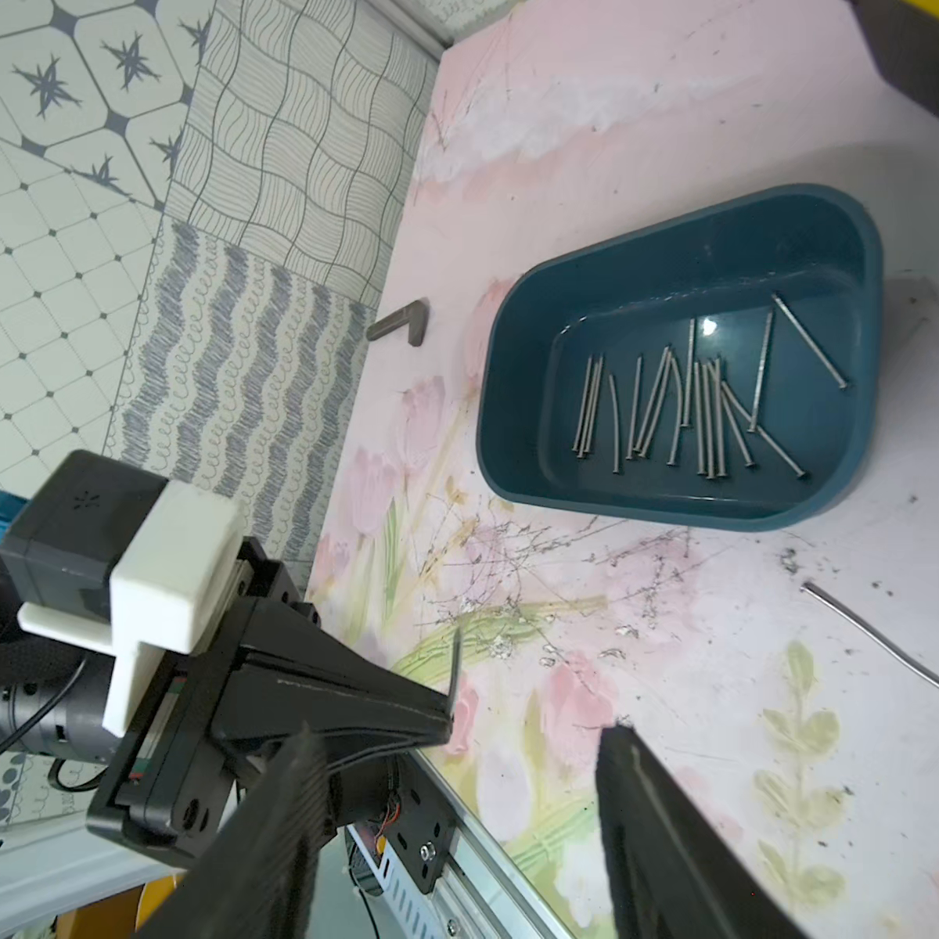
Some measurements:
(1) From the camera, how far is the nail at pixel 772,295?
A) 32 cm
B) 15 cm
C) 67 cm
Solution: A) 32 cm
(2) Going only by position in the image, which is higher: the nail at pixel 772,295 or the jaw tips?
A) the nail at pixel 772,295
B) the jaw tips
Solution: A) the nail at pixel 772,295
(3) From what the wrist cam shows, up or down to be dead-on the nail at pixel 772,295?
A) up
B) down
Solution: A) up
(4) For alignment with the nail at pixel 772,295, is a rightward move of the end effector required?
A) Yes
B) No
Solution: A) Yes
